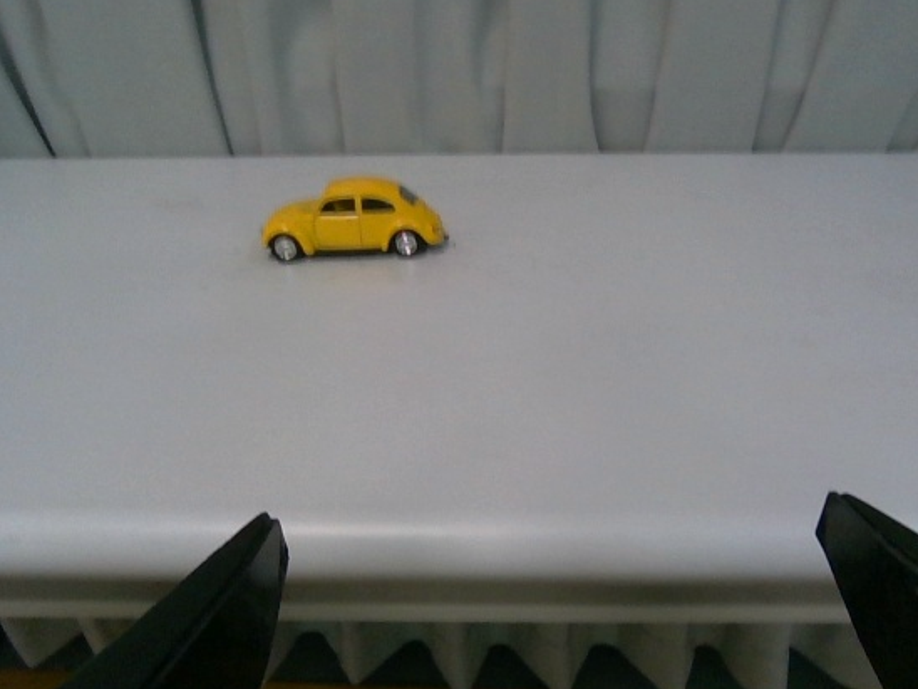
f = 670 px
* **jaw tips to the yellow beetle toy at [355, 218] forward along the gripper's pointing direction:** 36.9 cm
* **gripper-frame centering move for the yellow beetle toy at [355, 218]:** left by 8.7 cm and down by 7.0 cm
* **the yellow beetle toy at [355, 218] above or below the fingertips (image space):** above
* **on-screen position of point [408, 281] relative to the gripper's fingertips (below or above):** above
